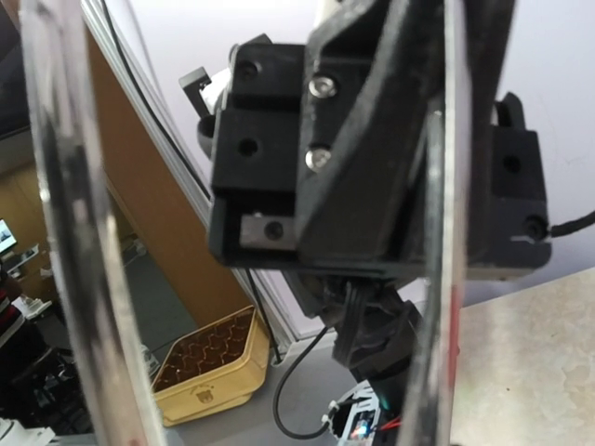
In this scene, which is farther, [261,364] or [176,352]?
[176,352]

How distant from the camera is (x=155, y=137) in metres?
0.71

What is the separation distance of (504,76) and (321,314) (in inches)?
16.88

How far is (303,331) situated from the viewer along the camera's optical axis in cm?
81.1

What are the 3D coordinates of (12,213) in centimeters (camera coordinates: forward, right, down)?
(379.5, -245.8, -9.0)

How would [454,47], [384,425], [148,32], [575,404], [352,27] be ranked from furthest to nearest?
[148,32], [384,425], [575,404], [352,27], [454,47]

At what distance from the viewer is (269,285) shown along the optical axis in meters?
0.79

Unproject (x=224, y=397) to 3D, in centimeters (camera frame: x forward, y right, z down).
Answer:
(69.2, -10.4, 26.4)

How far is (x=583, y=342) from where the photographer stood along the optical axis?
44.8 cm

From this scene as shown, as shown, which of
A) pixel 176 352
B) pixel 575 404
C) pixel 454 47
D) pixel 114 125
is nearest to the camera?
pixel 454 47

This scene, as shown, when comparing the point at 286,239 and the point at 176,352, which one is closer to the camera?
the point at 286,239

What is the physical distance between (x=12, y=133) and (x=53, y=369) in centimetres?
221.1

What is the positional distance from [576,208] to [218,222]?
59.1 cm

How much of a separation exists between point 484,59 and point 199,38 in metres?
0.64

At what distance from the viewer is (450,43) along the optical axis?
0.07 m

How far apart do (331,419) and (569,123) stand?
18.55 inches

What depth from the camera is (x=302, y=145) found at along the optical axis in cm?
11.6

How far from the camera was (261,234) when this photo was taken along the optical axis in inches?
5.32

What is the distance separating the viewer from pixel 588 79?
1.654 ft

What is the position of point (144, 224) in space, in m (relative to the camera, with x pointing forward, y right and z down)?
(1.580, -0.507, 0.003)

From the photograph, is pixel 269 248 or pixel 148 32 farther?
pixel 148 32

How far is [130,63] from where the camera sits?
66.6cm

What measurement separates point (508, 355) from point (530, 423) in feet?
0.36
